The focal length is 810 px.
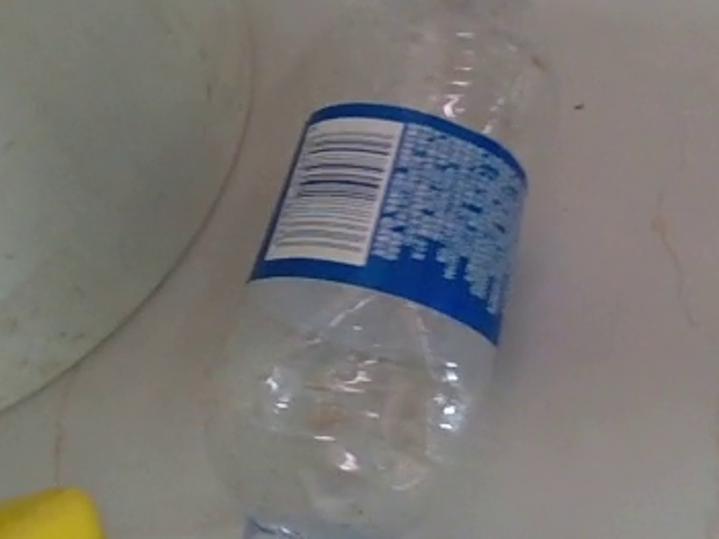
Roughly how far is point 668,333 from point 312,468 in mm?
97

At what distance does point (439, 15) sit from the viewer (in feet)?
0.58

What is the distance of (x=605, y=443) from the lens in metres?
0.19

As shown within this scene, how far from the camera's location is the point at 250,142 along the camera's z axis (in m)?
0.25

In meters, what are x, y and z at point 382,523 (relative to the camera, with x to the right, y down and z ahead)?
(0.005, 0.049, 0.160)

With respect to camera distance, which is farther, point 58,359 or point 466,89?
point 58,359

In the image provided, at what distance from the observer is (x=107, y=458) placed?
0.22 metres

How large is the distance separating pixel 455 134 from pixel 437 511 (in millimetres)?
89

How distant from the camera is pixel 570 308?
0.20 m

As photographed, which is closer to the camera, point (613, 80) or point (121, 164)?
point (121, 164)

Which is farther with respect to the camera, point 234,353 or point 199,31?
point 199,31

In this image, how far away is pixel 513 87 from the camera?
17.6 centimetres

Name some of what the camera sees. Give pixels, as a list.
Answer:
- clear plastic bottle [388,355]

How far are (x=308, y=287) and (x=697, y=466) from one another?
0.10m

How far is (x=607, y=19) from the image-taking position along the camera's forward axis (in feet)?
0.79

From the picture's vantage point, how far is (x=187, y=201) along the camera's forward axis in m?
0.23

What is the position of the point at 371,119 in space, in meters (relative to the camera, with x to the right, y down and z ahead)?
(0.003, -0.032, 0.170)

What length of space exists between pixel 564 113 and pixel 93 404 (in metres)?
0.15
